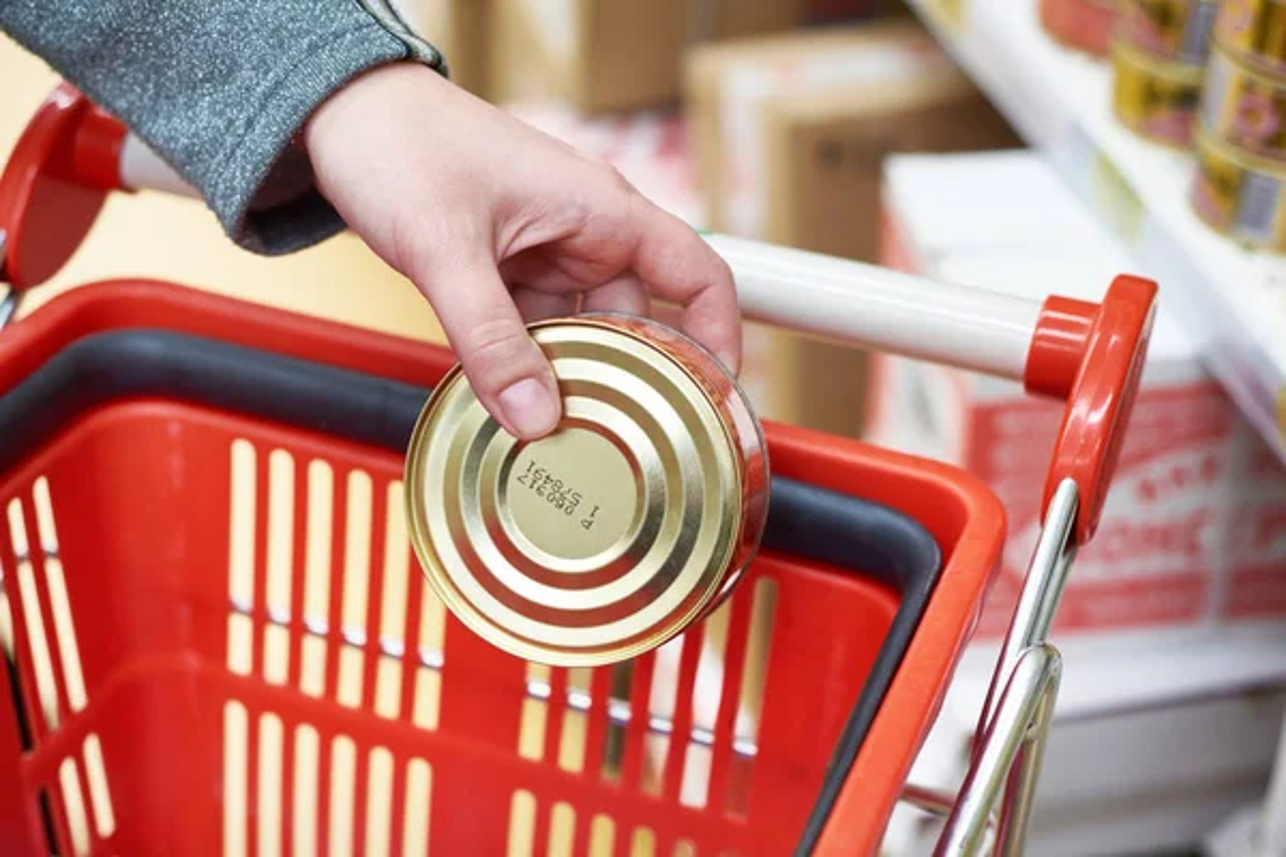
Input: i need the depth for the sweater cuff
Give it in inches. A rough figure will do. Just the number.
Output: 31
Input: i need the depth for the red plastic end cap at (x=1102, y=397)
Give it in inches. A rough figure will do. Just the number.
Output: 30
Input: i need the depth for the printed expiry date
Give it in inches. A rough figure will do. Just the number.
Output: 32
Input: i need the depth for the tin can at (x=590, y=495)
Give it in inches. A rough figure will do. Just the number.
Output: 31
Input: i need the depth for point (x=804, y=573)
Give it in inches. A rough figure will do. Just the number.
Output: 33
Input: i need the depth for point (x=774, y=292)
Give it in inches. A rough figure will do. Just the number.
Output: 33
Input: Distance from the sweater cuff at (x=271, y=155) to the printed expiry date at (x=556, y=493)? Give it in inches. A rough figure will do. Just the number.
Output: 6
